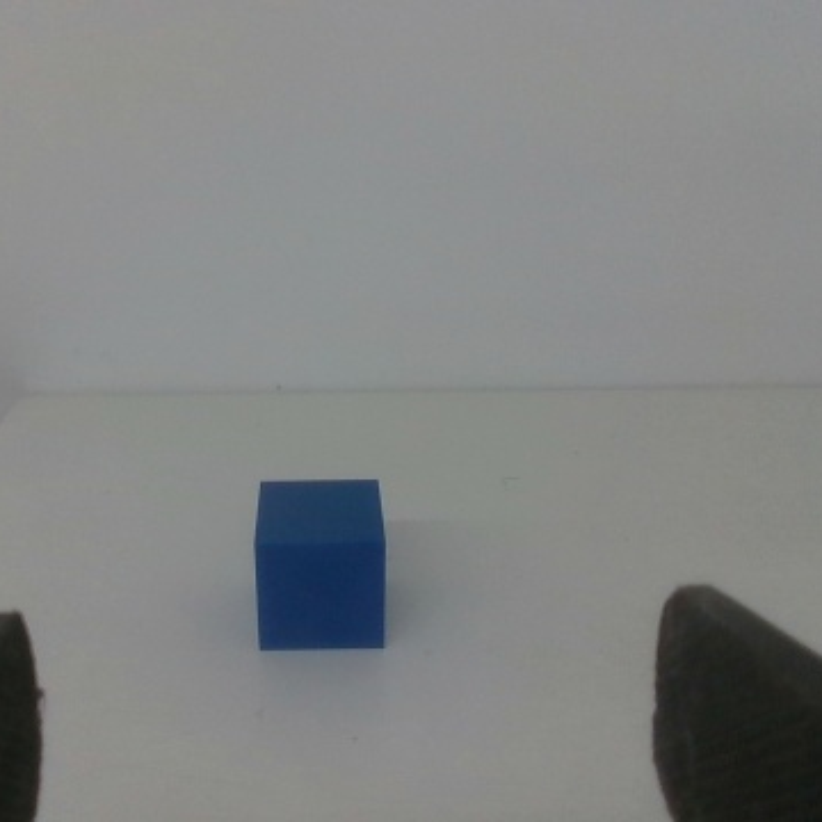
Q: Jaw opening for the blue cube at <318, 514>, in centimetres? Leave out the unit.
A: 5.0
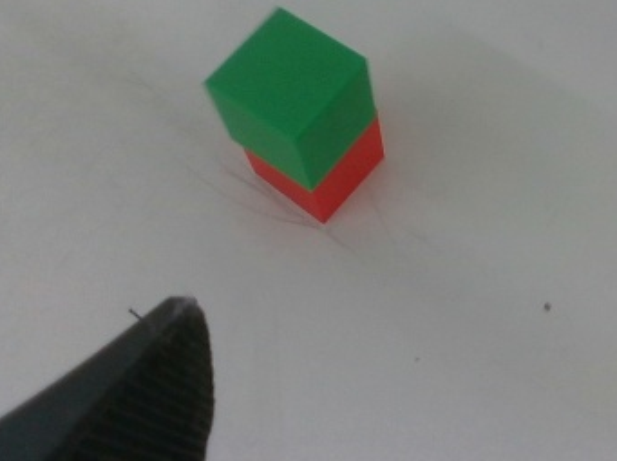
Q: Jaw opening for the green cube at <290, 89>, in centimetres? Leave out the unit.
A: 6.8
